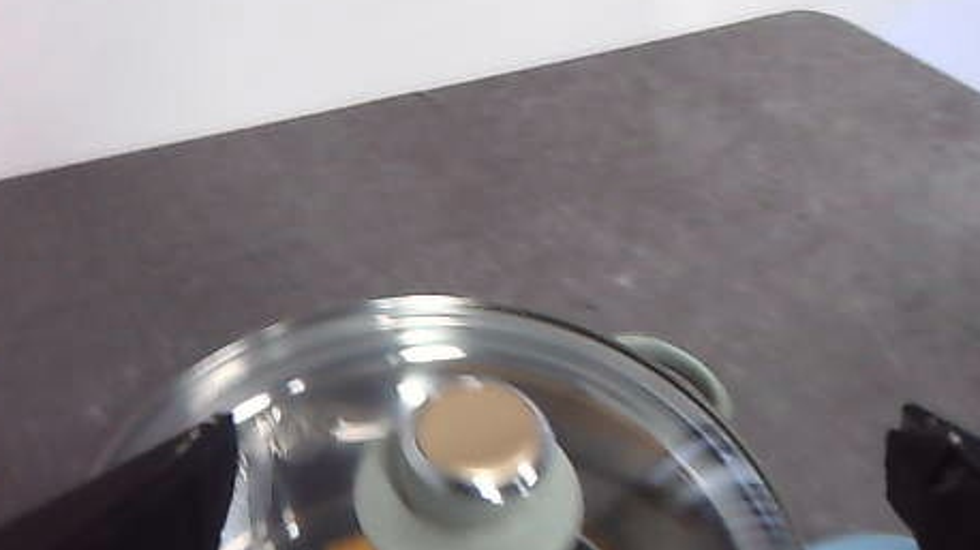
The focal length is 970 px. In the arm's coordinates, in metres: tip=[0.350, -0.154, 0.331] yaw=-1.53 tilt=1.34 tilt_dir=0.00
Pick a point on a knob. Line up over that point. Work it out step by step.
Knob: pixel (473, 480)
Going straight down, the gripper lands: below the picture
Gap right in the picture ~ -0.011 m
Gap up in the picture ~ 0.104 m
Picture right, in the arm's axes = (cos(yaw), sin(yaw)) = (cos(-1.53), sin(-1.53)) = (0.041, -0.999)
Picture up, in the arm's axes = (-sin(yaw), cos(yaw)) = (0.999, 0.041)
Move = gap right * picture right + gap up * picture up = -0.011 * (0.041, -0.999) + 0.104 * (0.999, 0.041) = (0.103, 0.015) m
Goal = tip + move = (0.350, -0.154) + (0.103, 0.015) = (0.453, -0.139) m
Distance to move = sqrt(0.103**2 + 0.015**2) = 0.104 m
Lined up already (within 0.02 m)? 0.104 >= 0.02, so no
